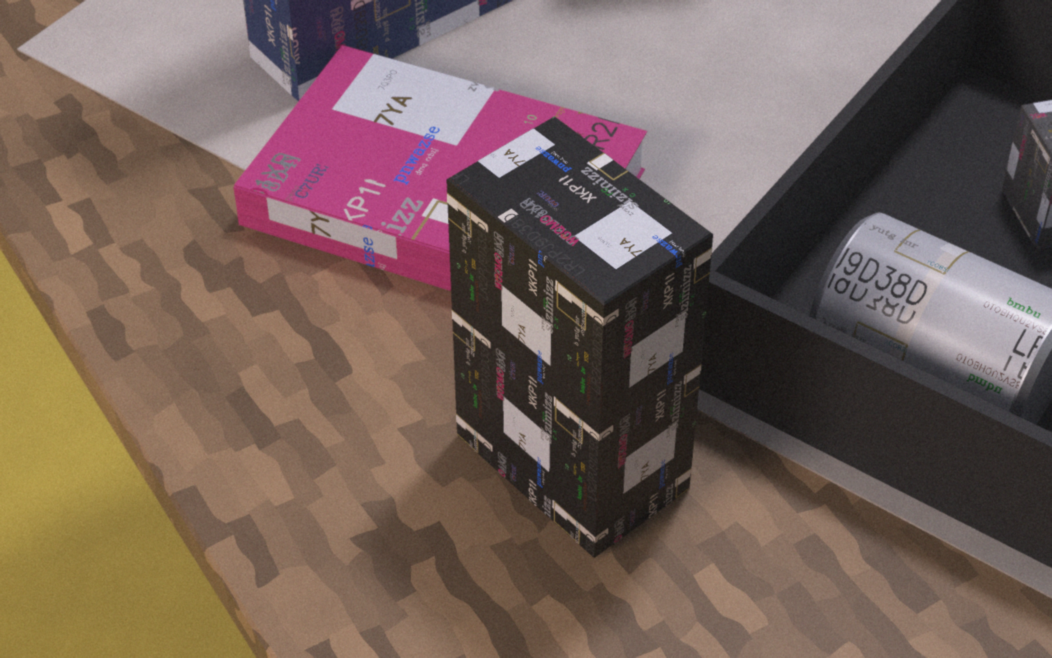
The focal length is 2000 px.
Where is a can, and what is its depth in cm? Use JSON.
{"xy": [942, 312], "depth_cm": 91.5}
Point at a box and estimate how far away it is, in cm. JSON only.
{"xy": [576, 331], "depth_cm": 81.5}
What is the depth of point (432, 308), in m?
1.017
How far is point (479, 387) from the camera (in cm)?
91.3
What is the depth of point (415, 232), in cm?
101.3
